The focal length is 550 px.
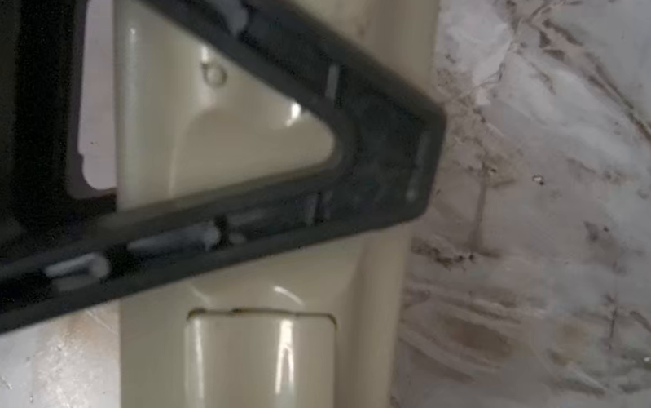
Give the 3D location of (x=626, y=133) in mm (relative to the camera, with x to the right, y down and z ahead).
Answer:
(110, -23, 226)

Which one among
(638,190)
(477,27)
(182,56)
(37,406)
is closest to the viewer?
(182,56)

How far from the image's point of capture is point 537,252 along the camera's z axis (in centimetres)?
21.2

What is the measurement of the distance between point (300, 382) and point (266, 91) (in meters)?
0.040

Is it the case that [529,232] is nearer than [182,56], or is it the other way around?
[182,56]

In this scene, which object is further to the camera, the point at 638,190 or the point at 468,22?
the point at 468,22

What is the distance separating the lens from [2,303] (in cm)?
6.4

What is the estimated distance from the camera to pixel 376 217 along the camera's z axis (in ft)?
0.256

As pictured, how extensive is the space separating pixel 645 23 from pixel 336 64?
21.2 cm

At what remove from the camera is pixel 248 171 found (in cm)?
7.9

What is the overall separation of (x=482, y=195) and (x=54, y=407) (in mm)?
178

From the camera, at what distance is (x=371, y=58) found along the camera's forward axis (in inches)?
2.91

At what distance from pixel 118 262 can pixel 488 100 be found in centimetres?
18.8

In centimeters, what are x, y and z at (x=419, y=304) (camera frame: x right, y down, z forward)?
(3.3, 3.5, 20.5)

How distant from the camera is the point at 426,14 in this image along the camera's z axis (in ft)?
0.283

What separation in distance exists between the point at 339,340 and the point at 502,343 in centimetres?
13.2

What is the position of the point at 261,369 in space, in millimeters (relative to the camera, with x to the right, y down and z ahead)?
(-10, 24, 81)

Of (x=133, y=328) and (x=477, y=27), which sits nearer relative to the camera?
(x=133, y=328)

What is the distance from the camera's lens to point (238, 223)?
75 mm

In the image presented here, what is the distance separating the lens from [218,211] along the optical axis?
2.85 inches

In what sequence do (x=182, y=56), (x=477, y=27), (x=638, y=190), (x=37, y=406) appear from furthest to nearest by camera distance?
(x=477, y=27) → (x=638, y=190) → (x=37, y=406) → (x=182, y=56)

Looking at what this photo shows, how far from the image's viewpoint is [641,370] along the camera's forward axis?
199 millimetres
